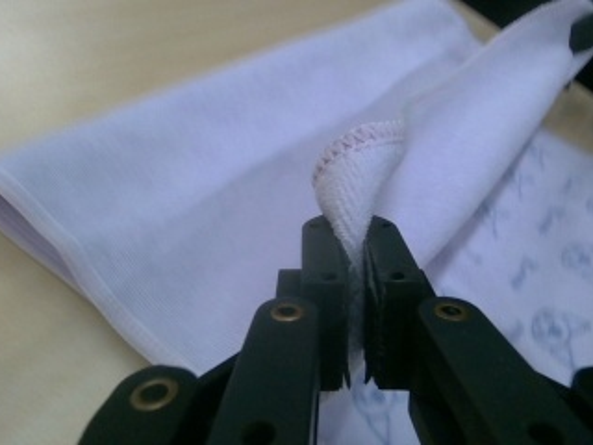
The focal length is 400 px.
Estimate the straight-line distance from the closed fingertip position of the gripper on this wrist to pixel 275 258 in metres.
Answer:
0.080

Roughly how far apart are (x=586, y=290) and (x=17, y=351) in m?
0.284

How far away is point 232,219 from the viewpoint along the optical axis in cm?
19.5

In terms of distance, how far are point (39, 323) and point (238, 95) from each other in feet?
0.541

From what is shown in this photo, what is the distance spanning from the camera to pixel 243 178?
0.212 m

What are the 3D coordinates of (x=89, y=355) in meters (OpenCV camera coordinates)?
(-0.073, 0.047, 0.143)

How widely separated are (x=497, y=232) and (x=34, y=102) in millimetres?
265

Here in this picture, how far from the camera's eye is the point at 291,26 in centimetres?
32.1

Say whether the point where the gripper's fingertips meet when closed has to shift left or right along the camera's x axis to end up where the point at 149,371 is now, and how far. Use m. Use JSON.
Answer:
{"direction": "left", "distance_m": 0.035}

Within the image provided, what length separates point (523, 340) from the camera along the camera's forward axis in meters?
0.205

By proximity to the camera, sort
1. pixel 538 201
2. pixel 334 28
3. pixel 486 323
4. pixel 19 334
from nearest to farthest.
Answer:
pixel 486 323
pixel 19 334
pixel 538 201
pixel 334 28

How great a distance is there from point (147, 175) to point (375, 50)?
222 mm

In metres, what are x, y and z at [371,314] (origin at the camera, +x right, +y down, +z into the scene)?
(0.016, 0.019, 0.084)

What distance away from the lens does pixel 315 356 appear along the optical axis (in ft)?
0.198

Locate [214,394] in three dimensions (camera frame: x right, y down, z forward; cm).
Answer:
(-1.3, 2.7, 6.3)

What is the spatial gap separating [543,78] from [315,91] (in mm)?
146

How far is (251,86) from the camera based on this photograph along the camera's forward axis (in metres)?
0.259

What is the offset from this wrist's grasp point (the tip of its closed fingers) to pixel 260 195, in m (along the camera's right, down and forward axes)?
(-0.031, -0.021, 0.096)

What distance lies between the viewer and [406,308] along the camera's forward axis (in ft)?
0.251

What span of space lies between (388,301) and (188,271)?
0.115 m

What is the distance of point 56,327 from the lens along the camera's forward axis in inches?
5.71

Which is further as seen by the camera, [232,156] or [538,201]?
[538,201]

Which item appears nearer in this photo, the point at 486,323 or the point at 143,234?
the point at 486,323

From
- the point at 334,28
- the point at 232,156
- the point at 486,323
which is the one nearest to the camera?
the point at 486,323

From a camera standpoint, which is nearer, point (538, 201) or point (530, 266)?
point (530, 266)

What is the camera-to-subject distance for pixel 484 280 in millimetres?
220

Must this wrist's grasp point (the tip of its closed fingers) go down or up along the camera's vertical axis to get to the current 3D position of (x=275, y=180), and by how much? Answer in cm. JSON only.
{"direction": "up", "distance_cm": 3.0}
